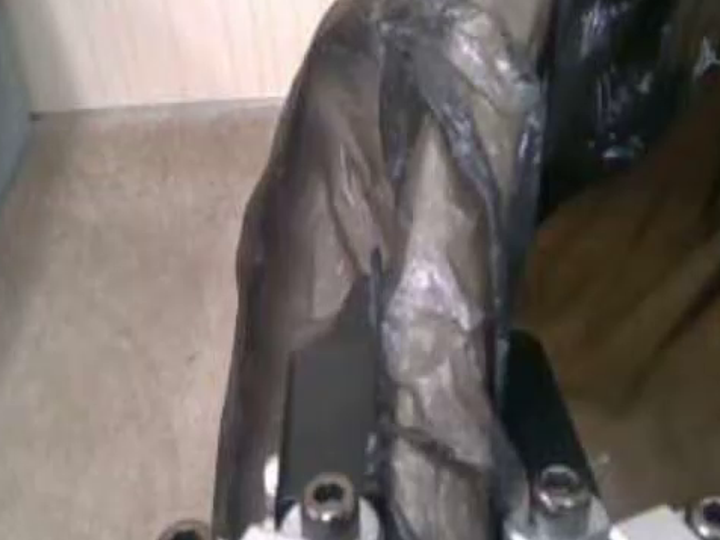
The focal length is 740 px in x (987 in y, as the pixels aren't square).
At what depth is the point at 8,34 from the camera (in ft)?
2.758

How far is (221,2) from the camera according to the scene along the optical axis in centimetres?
84.3

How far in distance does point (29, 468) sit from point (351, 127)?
574mm

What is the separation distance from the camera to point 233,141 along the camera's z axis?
879 mm

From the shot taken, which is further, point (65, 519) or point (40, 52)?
point (40, 52)

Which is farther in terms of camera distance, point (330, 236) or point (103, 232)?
point (103, 232)

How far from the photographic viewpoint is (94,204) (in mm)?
822

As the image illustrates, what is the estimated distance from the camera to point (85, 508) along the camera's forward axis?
1.969ft

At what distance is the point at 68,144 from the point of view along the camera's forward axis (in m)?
0.891

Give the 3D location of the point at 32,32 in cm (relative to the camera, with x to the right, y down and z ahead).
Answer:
(-38.2, -20.7, 85.6)

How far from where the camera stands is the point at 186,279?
0.747m

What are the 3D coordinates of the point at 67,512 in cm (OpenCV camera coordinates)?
(-24.2, 15.0, 60.1)

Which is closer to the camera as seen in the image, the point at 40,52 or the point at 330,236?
the point at 330,236

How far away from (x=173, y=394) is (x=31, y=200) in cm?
30.1

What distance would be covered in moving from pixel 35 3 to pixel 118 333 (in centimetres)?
32.8

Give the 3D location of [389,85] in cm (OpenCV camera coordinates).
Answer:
(0.5, -2.6, 14.4)

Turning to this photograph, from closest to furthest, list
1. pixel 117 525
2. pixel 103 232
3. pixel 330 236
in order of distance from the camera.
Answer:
pixel 330 236 → pixel 117 525 → pixel 103 232

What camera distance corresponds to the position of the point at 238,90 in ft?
2.983

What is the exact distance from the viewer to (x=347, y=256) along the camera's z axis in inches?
5.78

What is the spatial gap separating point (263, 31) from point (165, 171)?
167 millimetres

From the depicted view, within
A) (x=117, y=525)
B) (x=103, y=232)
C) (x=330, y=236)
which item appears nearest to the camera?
(x=330, y=236)

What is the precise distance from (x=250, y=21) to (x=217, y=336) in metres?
0.306

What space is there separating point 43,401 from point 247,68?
384 millimetres
